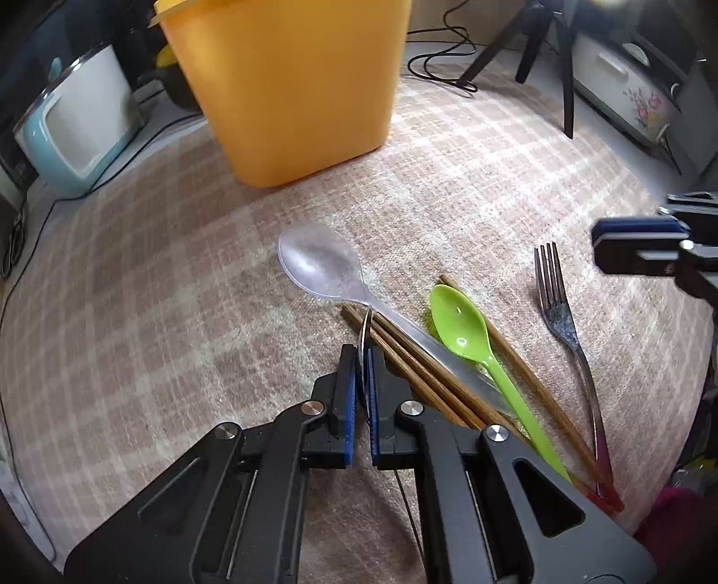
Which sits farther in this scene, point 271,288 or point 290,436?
point 271,288

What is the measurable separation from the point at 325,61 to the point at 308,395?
16.4 centimetres

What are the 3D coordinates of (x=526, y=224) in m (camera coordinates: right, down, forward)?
(0.116, -0.042, 0.165)

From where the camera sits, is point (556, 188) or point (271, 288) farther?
point (556, 188)

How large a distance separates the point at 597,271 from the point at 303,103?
228mm

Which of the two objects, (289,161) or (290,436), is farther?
(289,161)

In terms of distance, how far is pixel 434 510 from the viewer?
4.3 centimetres

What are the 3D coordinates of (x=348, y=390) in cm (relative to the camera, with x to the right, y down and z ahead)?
(-0.4, 3.5, 8.8)

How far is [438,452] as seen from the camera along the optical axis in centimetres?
5.9

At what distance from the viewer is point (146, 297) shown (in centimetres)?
14.0

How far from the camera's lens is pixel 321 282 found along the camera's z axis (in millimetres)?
145

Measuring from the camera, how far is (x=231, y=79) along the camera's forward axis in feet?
0.299

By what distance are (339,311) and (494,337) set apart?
0.082 meters

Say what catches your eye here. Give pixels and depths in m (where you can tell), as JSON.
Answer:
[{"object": "cloth", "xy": [133, 292], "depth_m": 0.141}, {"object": "clear spoon", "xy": [324, 265]}]

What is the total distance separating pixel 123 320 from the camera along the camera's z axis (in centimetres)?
13.3

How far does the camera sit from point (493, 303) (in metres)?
0.141

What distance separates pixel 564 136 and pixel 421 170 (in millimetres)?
222

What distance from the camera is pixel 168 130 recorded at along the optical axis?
8.77 inches
